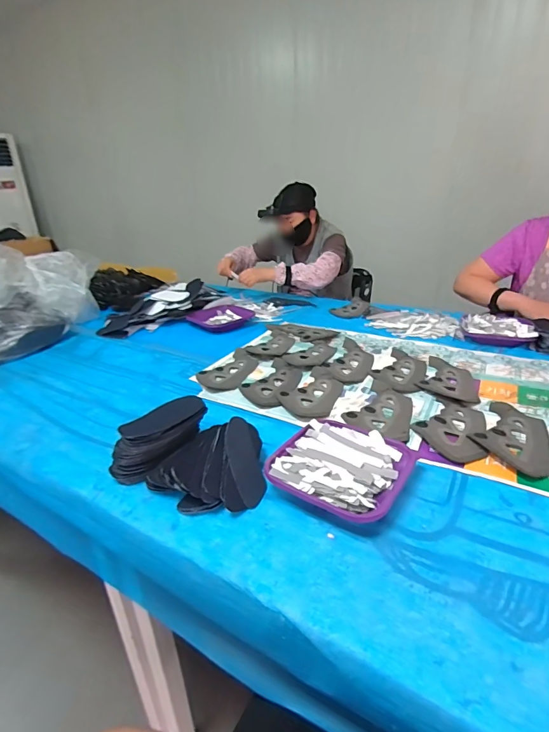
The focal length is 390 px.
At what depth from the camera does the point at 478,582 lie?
0.431 m

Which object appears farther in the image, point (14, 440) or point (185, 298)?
point (185, 298)

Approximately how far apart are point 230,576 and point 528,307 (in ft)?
4.149

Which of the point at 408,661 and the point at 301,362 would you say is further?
the point at 301,362

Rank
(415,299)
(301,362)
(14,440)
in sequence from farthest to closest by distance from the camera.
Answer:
1. (415,299)
2. (301,362)
3. (14,440)

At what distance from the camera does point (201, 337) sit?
1204mm

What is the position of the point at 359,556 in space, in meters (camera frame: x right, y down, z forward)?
(0.103, 0.229, 0.470)

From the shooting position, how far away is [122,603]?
0.707m

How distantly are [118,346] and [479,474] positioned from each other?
0.988m

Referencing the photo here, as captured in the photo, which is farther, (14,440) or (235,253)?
(235,253)

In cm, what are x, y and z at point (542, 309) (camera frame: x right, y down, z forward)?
(85.0, -17.8, 123.7)

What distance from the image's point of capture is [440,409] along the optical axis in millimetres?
762

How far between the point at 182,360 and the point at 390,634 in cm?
80.5

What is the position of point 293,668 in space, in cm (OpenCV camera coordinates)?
(2.0, 31.8, 41.2)

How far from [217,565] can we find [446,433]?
446 mm

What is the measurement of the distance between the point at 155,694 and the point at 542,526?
729 mm

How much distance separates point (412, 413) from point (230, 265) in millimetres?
1161

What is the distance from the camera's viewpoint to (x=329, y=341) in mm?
1128

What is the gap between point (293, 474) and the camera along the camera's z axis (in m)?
0.545

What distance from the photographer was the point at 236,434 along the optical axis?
0.616m

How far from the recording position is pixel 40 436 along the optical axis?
2.361ft

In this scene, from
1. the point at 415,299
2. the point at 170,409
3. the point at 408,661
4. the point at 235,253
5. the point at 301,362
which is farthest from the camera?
the point at 415,299

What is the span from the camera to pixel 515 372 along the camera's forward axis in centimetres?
90.3
